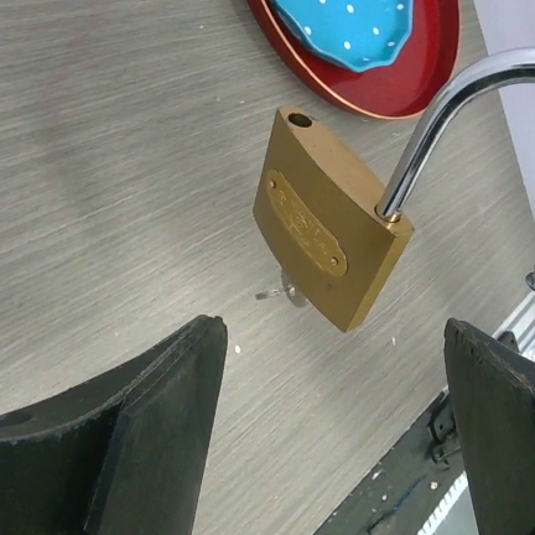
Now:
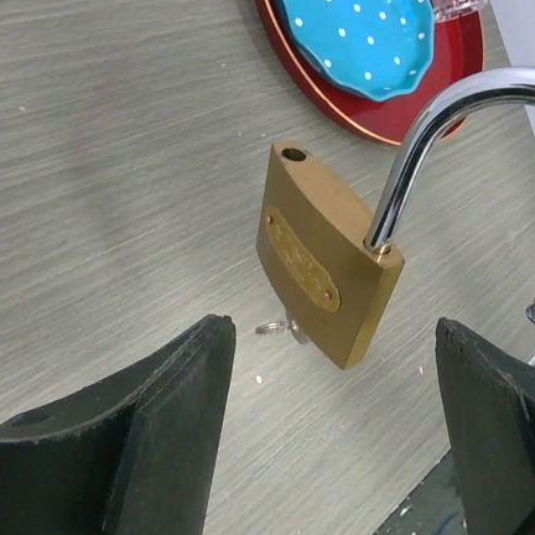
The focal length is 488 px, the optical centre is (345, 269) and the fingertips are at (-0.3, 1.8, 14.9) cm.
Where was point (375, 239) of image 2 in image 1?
[388, 207]
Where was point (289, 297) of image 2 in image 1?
[289, 262]
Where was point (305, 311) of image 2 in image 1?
[306, 275]
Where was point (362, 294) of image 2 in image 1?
[370, 260]
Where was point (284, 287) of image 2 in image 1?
[284, 252]
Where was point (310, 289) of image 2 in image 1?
[315, 254]
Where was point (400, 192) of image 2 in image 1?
[416, 163]
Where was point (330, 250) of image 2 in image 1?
[340, 217]
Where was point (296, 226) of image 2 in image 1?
[303, 191]
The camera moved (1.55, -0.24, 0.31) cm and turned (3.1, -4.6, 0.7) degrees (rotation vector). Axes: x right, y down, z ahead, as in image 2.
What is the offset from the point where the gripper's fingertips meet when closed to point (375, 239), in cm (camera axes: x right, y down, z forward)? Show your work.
In image 1: (388, 207)
Lens distortion: small
Corrected for the turn = (388, 207) rotated by (-3.1, 4.6, -0.7) degrees = (427, 232)
Shift in x = 427 - 375 = 52 px
Pixels from centre = 427 - 345 = 82 px
Depth = (focal length * move right - pixels from centre * move ahead) / shift = (488 * 1.55 - 82 * 0.31) / 52 = (756.4 - 25.42) / 52 = 730.98 / 52 = 14.1 cm
Right of the camera = (x - centre x) * depth / focal length = (375 - 345) * 14.1 / 488 = 0.9 cm
Down from the camera = (y - centre y) * depth / focal length = (239 - 269) * 14.1 / 488 = -0.9 cm
From the fingertips = (right, down, depth) - fingertips = (0.9, -0.9, 14.1) - (-0.3, 1.8, 14.9) = (1.2, -2.7, -0.8) cm
Between the fingers? no
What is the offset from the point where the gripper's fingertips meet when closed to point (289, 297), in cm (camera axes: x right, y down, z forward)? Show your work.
In image 1: (289, 262)
Lens distortion: small
Corrected for the turn = (289, 262) rotated by (-3.1, 4.6, -0.7) degrees = (328, 289)
Shift in x = 328 - 289 = 39 px
Pixels from centre = 328 - 345 = -17 px
Depth = (focal length * move right - pixels from centre * move ahead) / shift = (488 * 1.55 - (-17) * 0.31) / 39 = (756.4 - (-5.27)) / 39 = 761.67 / 39 = 19.5 cm
Right of the camera = (x - centre x) * depth / focal length = (289 - 345) * 19.5 / 488 = -2.2 cm
Down from the camera = (y - centre y) * depth / focal length = (297 - 269) * 19.5 / 488 = 1.1 cm
From the fingertips = (right, down, depth) - fingertips = (-2.2, 1.1, 19.5) - (-0.3, 1.8, 14.9) = (-1.9, -0.7, 4.6) cm
Between the fingers? no
